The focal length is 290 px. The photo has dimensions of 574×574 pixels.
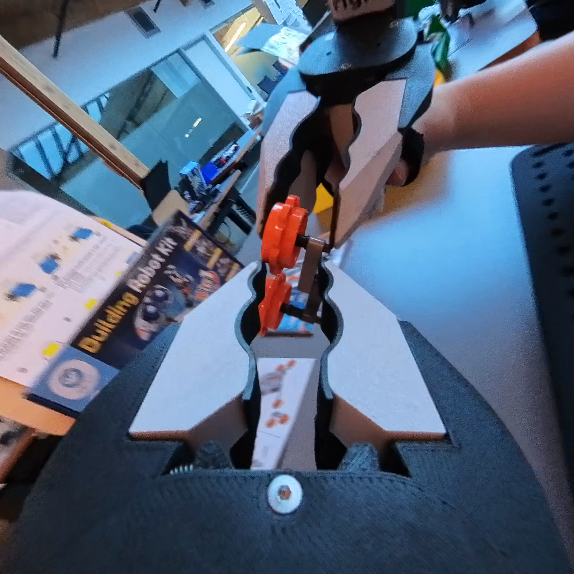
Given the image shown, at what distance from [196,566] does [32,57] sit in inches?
227.07

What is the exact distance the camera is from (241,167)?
2598 mm

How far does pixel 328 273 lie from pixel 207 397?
6.9 centimetres

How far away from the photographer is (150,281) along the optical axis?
0.44 metres

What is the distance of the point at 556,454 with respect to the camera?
178 millimetres

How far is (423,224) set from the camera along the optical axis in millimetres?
398

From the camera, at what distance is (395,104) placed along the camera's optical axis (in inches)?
5.91

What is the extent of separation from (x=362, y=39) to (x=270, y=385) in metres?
0.37

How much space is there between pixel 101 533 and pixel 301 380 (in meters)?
0.34

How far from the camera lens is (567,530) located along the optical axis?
15.7 centimetres

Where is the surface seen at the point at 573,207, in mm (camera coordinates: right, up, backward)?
(245, 67, -245)

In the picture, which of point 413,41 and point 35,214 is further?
point 35,214

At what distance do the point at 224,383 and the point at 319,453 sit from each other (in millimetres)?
263

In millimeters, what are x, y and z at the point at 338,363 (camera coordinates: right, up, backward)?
(14, -21, -79)

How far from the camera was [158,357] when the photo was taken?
8.3 cm

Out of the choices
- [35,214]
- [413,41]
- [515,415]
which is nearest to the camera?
[413,41]

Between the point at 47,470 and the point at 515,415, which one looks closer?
the point at 47,470

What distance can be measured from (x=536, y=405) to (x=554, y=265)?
11.1 centimetres

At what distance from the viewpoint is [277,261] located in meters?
0.14

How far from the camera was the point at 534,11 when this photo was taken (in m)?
0.73

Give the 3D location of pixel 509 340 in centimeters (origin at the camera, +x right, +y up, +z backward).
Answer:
(18.3, -4.4, -23.6)

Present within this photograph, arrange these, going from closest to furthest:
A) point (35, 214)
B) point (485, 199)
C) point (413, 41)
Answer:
1. point (413, 41)
2. point (485, 199)
3. point (35, 214)

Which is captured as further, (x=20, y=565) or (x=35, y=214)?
(x=35, y=214)
